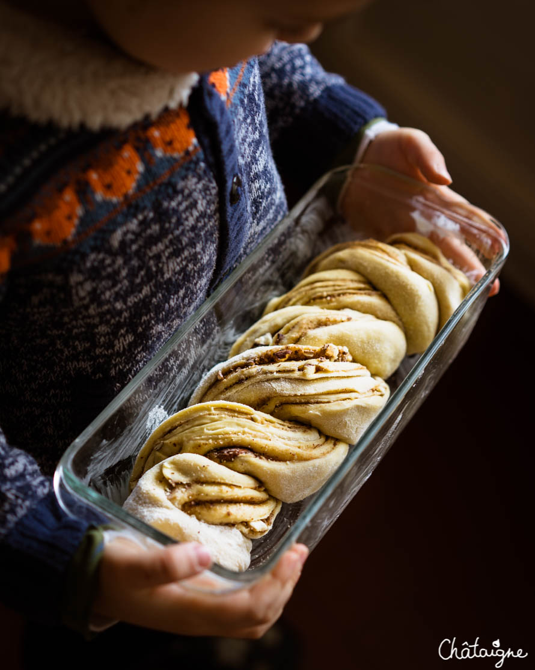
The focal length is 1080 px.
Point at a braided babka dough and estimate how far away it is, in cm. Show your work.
Position in the image: (246, 447)
Endpoints: (154, 431), (341, 461)
Apparent span = sqrt((341 - 154)^2 + (461 - 431)^2) = 189 px
True span ≈ 9.1 cm
Distance from the camera = focal length * true span / apparent span = 1080 * 9.1 / 189 = 52.0 cm
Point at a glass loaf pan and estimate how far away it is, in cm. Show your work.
Position in the image: (235, 313)
Endpoints: (88, 517), (466, 205)
Apparent span = sqrt((466 - 88)^2 + (517 - 205)^2) = 490 px
True span ≈ 26.2 cm
Distance from the camera = focal length * true span / apparent span = 1080 * 26.2 / 490 = 57.7 cm
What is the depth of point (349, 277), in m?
0.599
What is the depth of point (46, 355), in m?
0.526
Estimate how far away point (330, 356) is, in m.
0.542
